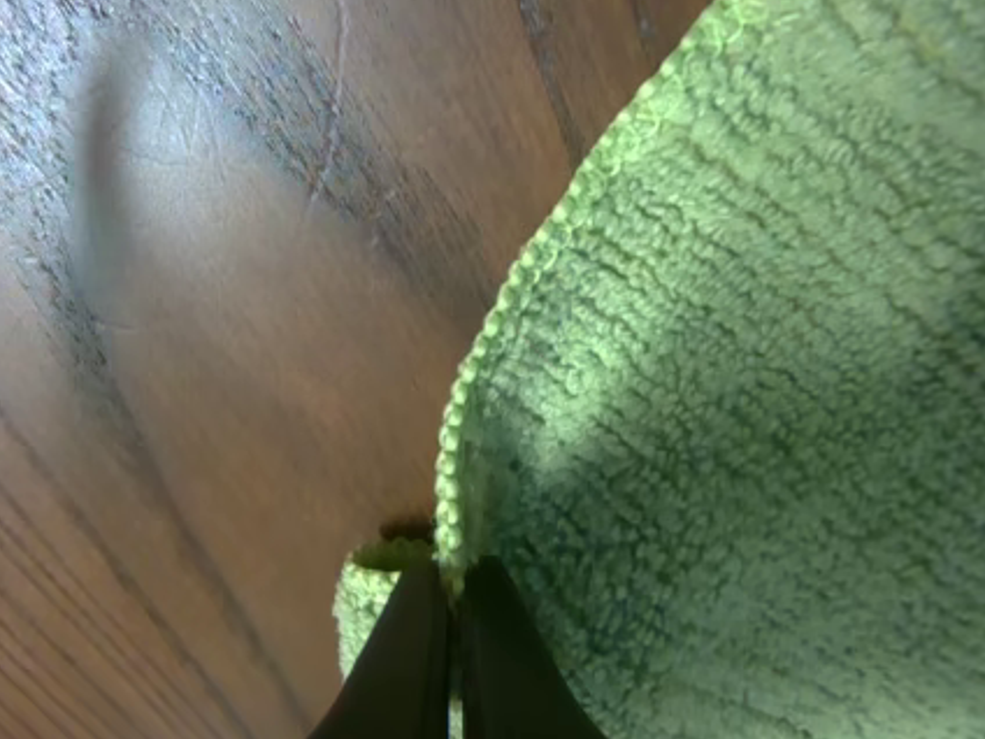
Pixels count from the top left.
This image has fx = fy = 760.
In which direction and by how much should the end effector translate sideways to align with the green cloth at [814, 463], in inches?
right by 1.8

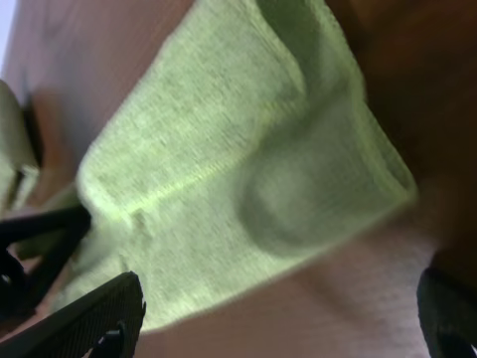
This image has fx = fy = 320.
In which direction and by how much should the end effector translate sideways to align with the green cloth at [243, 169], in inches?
left by 0.5

